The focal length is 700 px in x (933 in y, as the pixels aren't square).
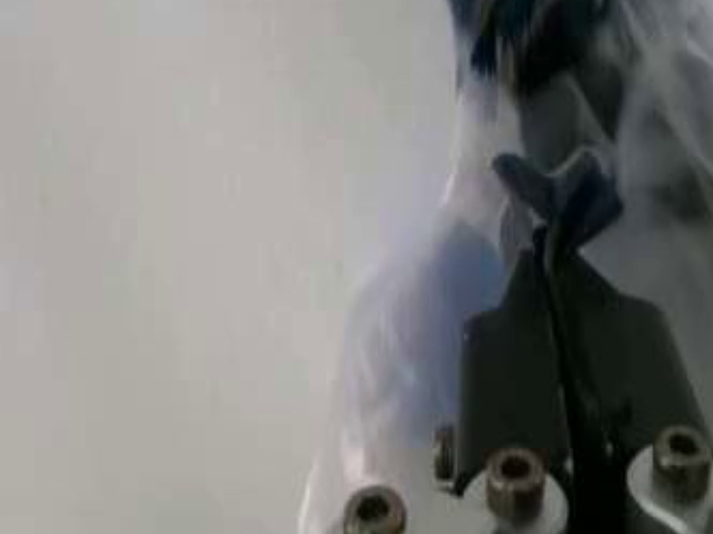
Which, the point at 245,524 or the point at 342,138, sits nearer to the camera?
the point at 342,138

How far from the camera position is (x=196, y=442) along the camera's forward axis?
1.203 ft

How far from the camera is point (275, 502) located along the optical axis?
1.133 feet

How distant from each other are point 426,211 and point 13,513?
38.3 centimetres

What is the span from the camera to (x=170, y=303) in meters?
0.35

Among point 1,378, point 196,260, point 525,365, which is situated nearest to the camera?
point 525,365

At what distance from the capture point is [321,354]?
30.0 centimetres

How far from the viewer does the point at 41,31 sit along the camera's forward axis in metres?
0.34

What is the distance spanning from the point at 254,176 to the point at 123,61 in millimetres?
73

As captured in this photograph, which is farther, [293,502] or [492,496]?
[293,502]

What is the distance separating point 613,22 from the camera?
14.5 cm

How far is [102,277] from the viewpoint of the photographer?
14.66 inches

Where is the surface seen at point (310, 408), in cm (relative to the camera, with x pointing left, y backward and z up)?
(1.9, -31.4, -4.7)

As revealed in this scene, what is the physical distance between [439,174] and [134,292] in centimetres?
18.1

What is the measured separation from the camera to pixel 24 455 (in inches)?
18.53

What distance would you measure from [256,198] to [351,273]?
0.05 m

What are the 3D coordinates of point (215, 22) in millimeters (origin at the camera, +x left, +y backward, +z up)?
(53, -282, 70)

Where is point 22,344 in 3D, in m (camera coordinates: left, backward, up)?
(0.187, -0.433, -0.033)

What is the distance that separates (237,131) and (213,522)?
0.17 m

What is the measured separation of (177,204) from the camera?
1.065 ft

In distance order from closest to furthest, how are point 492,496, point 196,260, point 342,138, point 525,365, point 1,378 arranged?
1. point 492,496
2. point 525,365
3. point 342,138
4. point 196,260
5. point 1,378

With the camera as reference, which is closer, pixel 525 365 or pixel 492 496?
pixel 492 496
